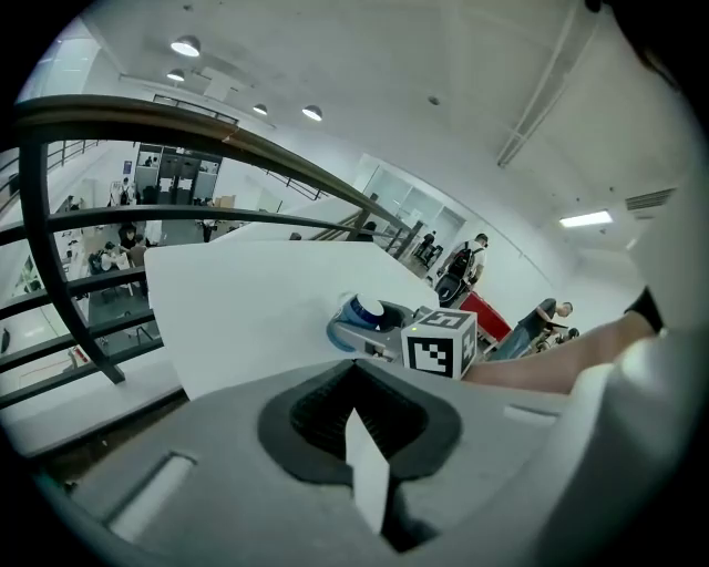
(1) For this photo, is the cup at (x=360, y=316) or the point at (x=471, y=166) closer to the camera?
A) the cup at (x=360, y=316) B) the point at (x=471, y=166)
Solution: A)
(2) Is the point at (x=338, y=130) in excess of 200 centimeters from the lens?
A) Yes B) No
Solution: A)
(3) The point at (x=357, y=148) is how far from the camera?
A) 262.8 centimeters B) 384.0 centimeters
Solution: B)
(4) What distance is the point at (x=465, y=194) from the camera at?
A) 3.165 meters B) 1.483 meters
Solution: A)
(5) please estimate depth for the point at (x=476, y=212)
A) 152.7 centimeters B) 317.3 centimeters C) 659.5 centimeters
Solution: B)
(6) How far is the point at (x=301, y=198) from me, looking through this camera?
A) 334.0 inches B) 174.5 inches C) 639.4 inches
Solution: B)
